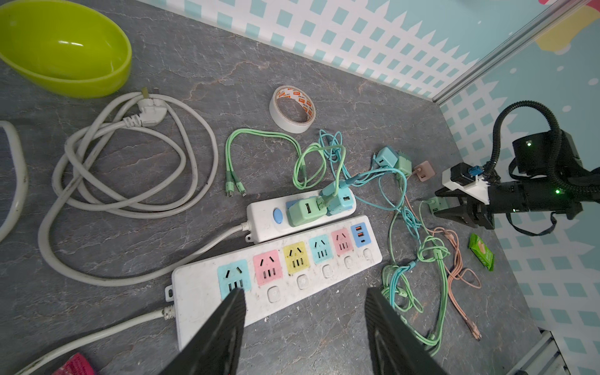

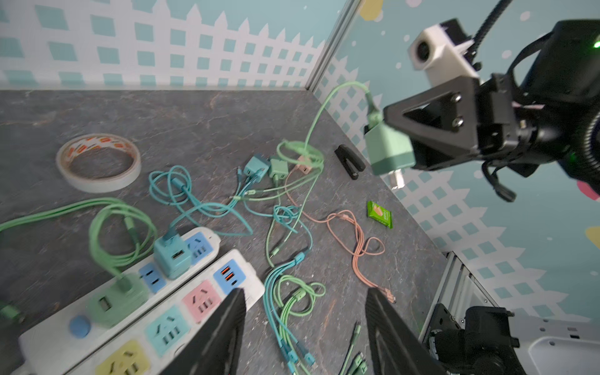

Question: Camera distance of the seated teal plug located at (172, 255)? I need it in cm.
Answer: approx. 23.8 cm

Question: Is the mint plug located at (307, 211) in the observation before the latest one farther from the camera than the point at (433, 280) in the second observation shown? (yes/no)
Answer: no

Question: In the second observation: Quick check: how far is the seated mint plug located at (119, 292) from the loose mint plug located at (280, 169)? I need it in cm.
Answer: approx. 31.4 cm

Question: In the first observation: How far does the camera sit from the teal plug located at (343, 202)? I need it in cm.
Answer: approx. 29.9 cm

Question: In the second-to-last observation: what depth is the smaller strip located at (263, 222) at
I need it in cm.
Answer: approx. 28.1 cm

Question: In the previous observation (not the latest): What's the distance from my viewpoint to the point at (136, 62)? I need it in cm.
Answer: approx. 31.1 cm

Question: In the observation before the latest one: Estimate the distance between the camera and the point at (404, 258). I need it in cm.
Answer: approx. 41.4 cm

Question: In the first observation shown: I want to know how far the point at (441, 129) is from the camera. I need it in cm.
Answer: approx. 70.9 cm

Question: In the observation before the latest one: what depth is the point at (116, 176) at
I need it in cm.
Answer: approx. 25.1 cm

